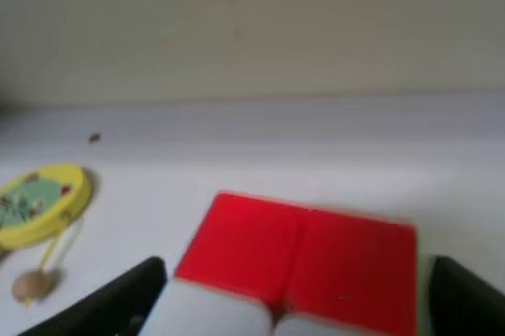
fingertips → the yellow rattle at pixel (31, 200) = 6 inches
